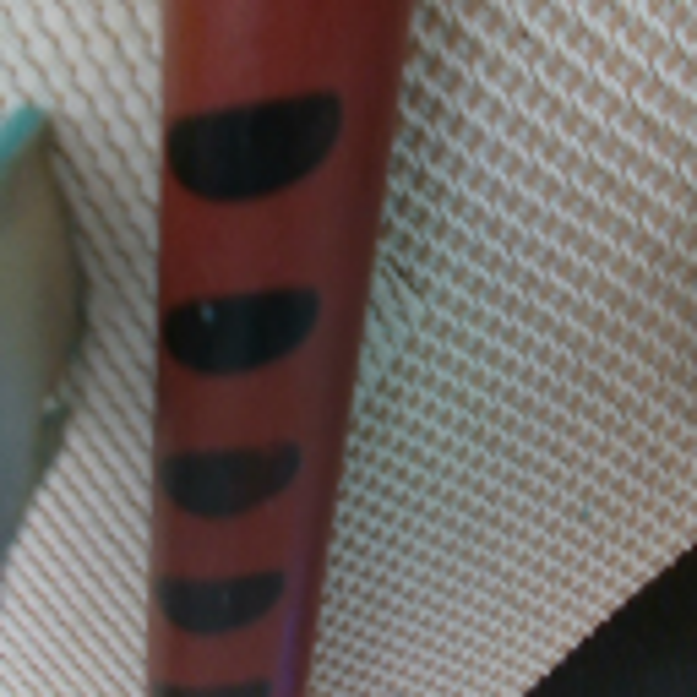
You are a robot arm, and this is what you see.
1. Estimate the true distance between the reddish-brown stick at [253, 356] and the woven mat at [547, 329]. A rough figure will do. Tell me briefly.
It comes to 3 cm.
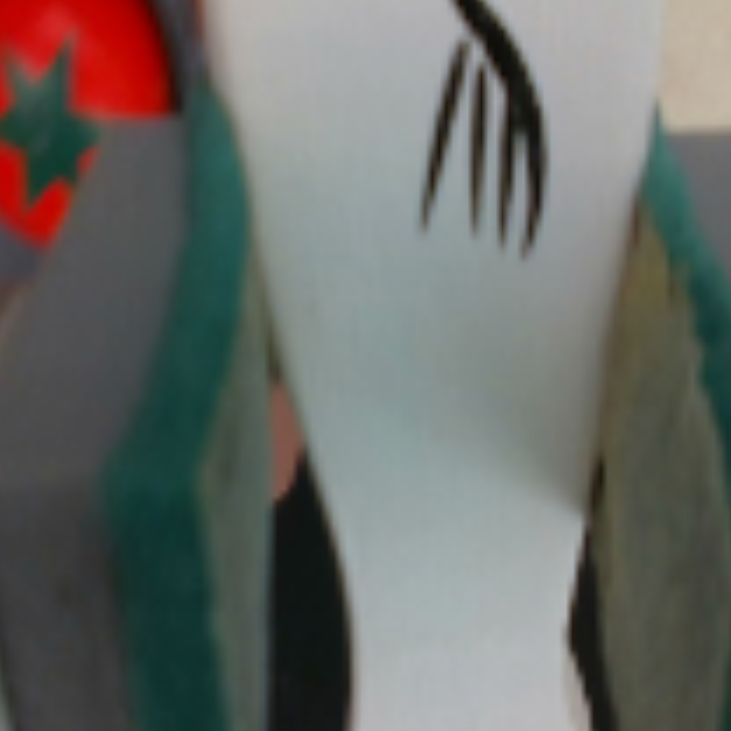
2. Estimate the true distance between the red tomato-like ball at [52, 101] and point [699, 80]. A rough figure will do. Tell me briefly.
It comes to 20 cm.
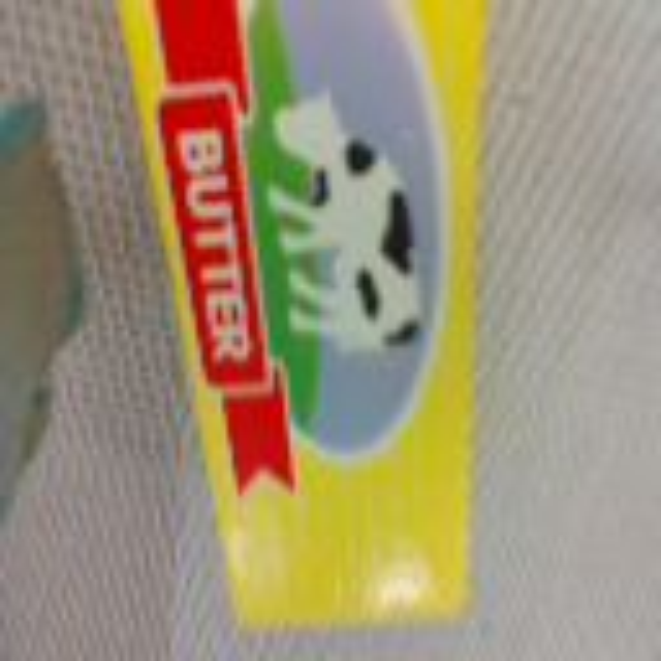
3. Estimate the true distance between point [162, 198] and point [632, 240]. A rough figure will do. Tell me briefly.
It comes to 7 cm.
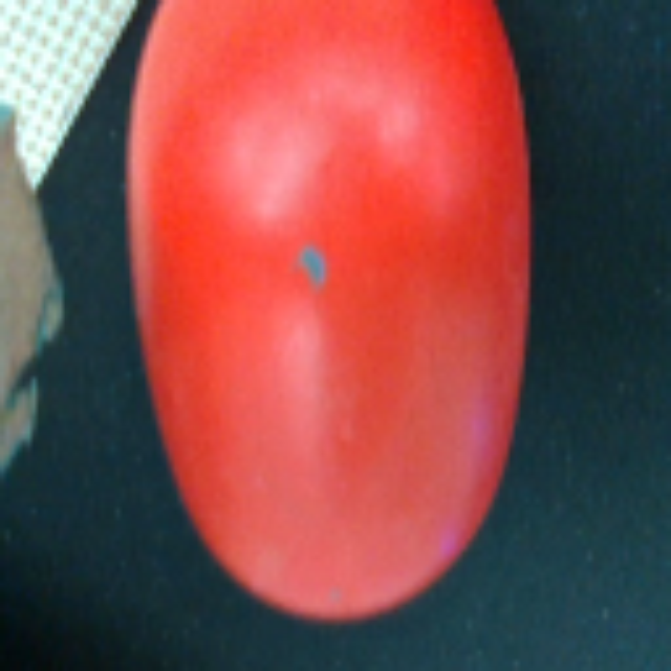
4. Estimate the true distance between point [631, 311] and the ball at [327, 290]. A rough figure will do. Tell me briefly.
It comes to 6 cm.
